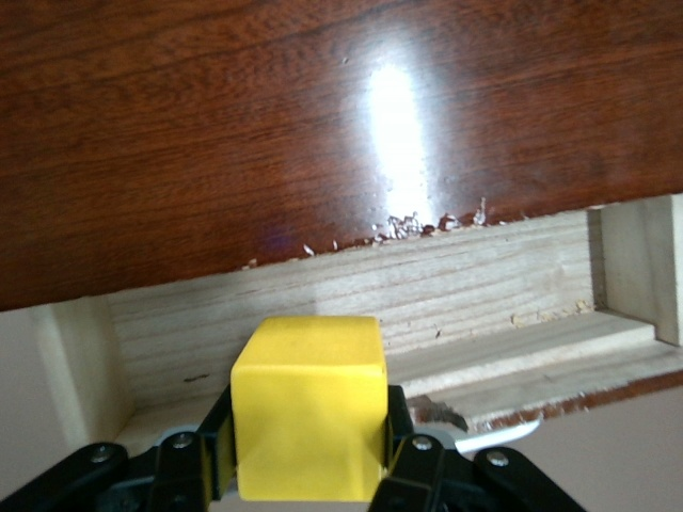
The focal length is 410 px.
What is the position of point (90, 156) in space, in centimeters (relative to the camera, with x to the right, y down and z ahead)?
(-8.7, -3.5, 13.9)

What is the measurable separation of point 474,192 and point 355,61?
65 mm

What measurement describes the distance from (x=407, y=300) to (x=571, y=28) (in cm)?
15.3

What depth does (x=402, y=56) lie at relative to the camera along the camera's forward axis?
0.149 m

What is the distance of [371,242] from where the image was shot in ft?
0.504

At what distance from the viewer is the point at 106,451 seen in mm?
108

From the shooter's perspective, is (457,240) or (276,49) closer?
(276,49)

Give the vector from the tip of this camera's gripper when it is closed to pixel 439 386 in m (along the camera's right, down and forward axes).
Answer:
(0.061, 0.009, 0.055)

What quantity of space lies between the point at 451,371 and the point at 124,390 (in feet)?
0.583

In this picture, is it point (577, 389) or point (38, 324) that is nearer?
point (38, 324)

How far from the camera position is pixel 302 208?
14.9cm

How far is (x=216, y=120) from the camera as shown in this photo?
0.469 ft

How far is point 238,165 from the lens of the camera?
14.5cm

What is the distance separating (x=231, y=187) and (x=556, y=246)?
20.6cm

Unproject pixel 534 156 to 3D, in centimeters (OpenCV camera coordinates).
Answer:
(7.3, -3.9, 15.9)

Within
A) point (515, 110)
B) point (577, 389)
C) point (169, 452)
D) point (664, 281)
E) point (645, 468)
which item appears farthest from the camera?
point (645, 468)

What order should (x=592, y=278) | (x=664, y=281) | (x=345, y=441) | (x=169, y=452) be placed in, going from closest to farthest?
(x=169, y=452), (x=345, y=441), (x=664, y=281), (x=592, y=278)

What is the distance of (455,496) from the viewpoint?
0.103 meters

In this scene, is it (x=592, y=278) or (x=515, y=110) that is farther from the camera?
(x=592, y=278)

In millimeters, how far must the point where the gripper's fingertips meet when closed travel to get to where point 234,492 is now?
61

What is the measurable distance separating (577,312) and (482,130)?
0.166 metres

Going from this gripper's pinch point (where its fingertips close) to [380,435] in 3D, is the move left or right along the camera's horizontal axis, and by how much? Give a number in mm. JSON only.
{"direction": "right", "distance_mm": 22}

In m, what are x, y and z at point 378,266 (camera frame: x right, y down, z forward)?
(0.020, 0.005, 0.243)

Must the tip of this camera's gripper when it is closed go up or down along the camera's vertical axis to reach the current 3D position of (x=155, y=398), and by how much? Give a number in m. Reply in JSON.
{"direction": "down", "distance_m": 0.020}

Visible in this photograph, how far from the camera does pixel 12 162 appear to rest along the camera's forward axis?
13.7 centimetres

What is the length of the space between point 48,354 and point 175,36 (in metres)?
0.141

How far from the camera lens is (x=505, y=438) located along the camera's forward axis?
0.821 feet
